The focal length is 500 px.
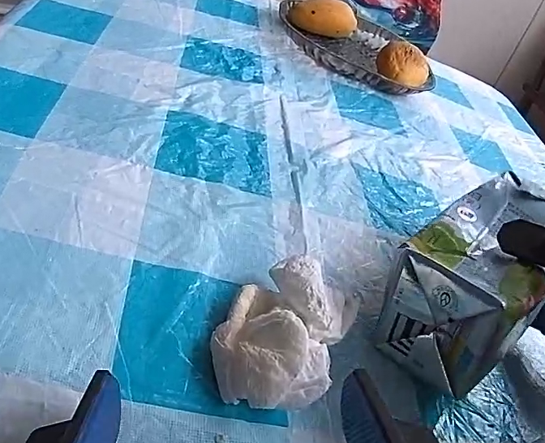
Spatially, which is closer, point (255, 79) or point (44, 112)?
point (44, 112)

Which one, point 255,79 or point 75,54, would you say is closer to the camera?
point 75,54

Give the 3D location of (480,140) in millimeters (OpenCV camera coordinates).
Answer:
(179, -71, 401)

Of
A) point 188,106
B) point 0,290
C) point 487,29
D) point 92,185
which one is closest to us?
point 0,290

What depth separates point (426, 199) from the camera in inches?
11.30

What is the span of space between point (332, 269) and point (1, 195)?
0.136m

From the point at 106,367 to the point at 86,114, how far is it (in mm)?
138

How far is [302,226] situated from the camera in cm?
22.1

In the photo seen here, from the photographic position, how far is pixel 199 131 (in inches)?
9.83

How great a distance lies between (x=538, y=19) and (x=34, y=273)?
1609 millimetres

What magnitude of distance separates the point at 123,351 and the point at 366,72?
305mm

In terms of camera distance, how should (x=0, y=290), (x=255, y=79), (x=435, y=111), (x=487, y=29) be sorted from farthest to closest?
(x=487, y=29), (x=435, y=111), (x=255, y=79), (x=0, y=290)

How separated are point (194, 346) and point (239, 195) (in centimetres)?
8.5

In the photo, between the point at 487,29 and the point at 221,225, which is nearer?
the point at 221,225

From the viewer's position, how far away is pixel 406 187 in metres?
0.288

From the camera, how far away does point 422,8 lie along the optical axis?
3.994 feet

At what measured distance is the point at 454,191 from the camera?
31.2 cm

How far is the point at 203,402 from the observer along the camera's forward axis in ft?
0.458

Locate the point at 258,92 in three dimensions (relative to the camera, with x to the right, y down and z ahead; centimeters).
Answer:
(-0.8, -8.0, 30.6)

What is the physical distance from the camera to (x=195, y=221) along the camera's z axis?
0.197 meters

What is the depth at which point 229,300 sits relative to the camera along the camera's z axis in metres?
0.174

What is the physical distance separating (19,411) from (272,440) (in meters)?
0.073

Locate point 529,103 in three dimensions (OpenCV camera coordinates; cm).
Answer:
(82.6, -38.5, 142.6)
